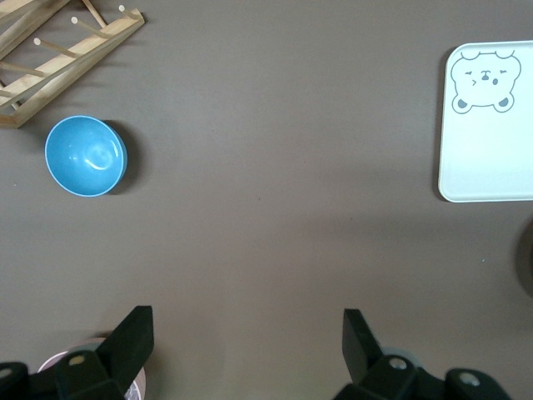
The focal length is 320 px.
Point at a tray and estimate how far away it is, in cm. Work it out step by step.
Pixel: (487, 108)
Endpoints: (485, 43), (485, 201)
Span in the image = 201 − 43 = 158 px
Physical span ≈ 26.7 cm
Depth = focal length × physical span / span in the image = 320 × 26.7 / 158 = 54.1 cm
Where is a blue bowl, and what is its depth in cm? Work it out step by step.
Pixel: (86, 156)
Endpoints: (57, 182), (112, 128)
Span in the image = √((112 − 57)² + (182 − 128)²) = 77 px
Physical span ≈ 13.2 cm
Depth = focal length × physical span / span in the image = 320 × 13.2 / 77 = 54.9 cm
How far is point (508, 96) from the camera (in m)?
0.548
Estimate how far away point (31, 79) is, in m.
0.503
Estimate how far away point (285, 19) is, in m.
0.537
